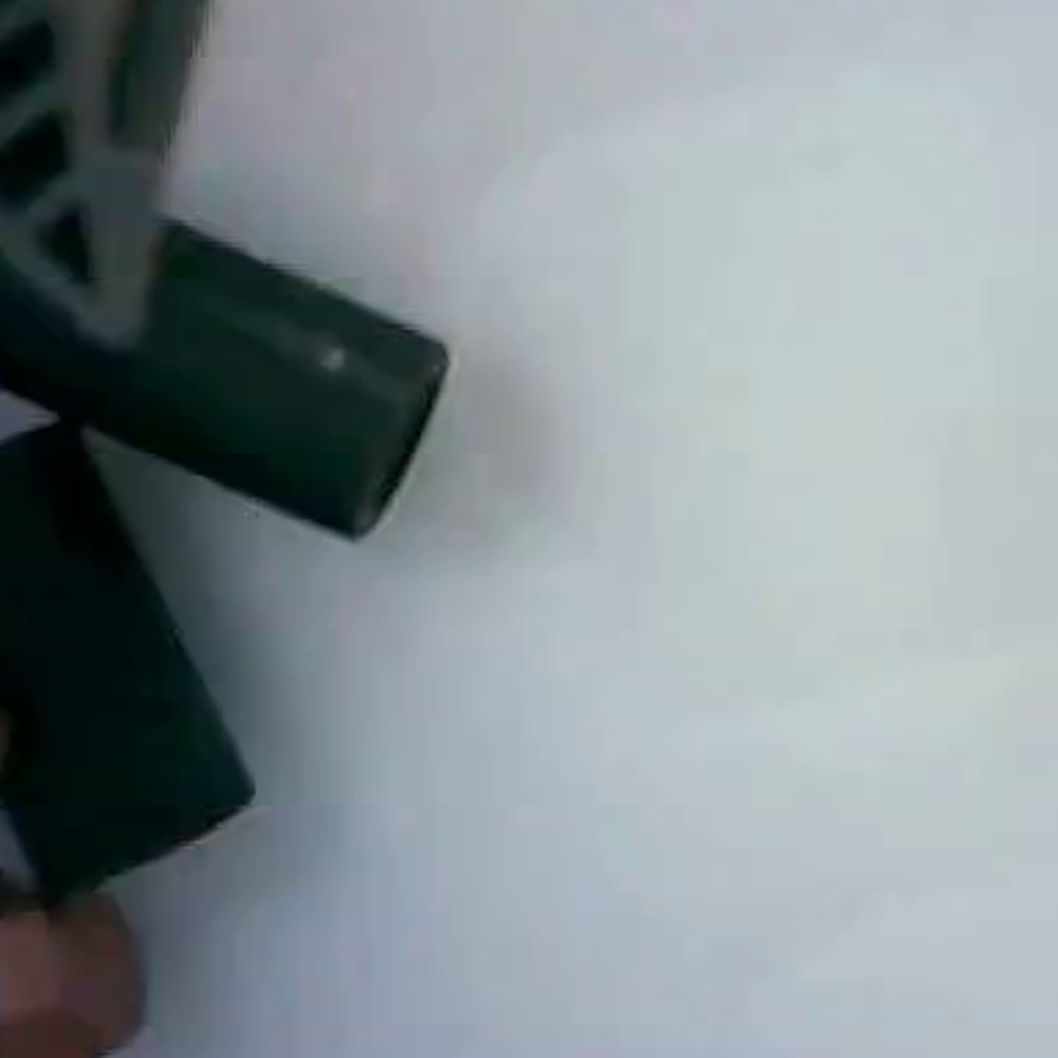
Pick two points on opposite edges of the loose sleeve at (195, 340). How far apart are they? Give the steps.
Physical span ≈ 3.1 cm
Endpoints: (147, 451), (237, 247)
Apparent span = √((237 − 147)² + (451 − 247)²) = 223 px
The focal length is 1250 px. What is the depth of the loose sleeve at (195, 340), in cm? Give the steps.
Distance from the camera = focal length × physical span / apparent span = 1250 × 3.1 / 223 = 17.4 cm
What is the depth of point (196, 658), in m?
0.213
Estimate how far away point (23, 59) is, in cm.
7.9
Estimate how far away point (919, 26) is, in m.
0.217
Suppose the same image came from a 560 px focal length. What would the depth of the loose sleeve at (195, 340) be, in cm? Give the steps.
Distance from the camera = focal length × physical span / apparent span = 560 × 3.1 / 223 = 7.8 cm
